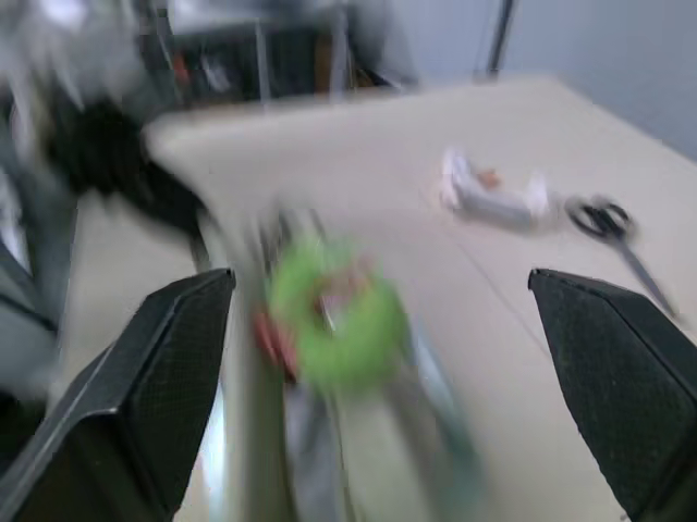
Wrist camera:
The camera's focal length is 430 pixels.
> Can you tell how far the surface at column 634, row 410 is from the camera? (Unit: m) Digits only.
0.066
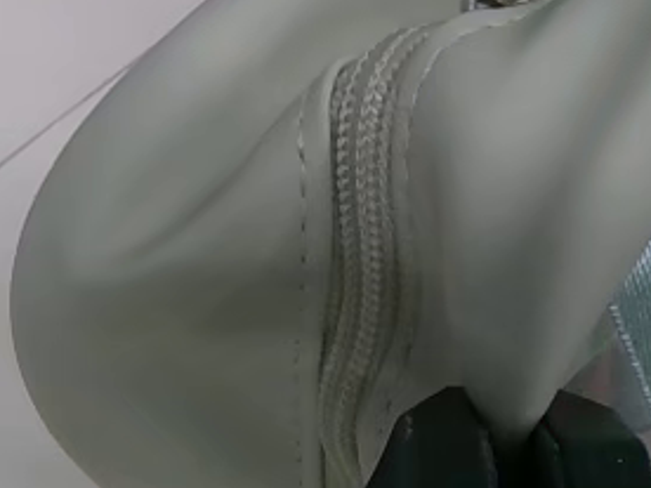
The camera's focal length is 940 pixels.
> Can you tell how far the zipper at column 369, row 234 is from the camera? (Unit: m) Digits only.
0.099
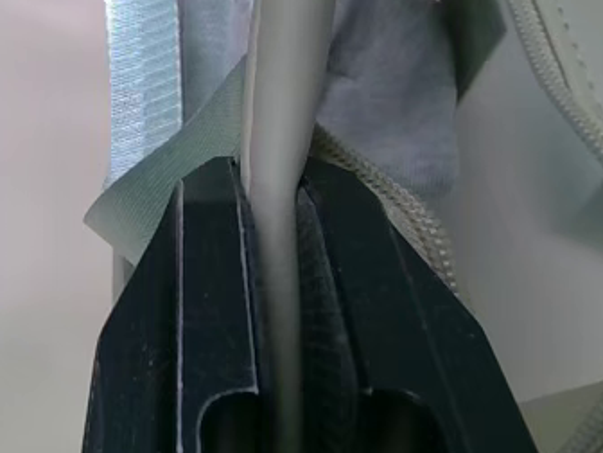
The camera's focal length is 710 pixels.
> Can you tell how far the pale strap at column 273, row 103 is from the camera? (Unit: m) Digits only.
0.080
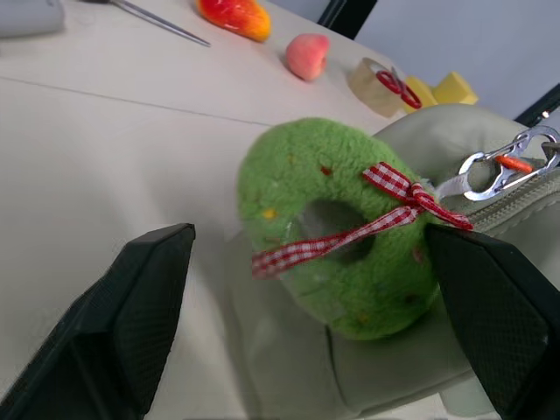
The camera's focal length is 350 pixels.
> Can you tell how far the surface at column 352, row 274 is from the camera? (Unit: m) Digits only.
0.103
